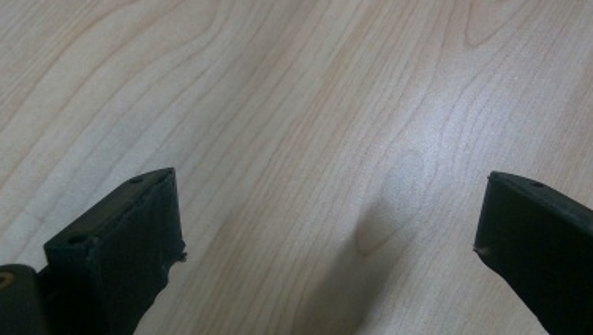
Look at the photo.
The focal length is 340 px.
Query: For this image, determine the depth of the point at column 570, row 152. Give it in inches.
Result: roughly 5.5 inches
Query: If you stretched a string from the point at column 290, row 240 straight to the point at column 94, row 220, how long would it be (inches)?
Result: roughly 2.7 inches
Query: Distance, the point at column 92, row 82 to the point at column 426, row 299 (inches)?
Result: roughly 5.7 inches
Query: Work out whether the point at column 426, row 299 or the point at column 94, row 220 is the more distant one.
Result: the point at column 426, row 299
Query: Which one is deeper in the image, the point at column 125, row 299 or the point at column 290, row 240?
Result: the point at column 290, row 240
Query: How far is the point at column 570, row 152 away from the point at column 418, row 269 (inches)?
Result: roughly 3.2 inches
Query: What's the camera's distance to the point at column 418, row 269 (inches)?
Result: roughly 4.9 inches
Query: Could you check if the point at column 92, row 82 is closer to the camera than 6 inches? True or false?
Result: true
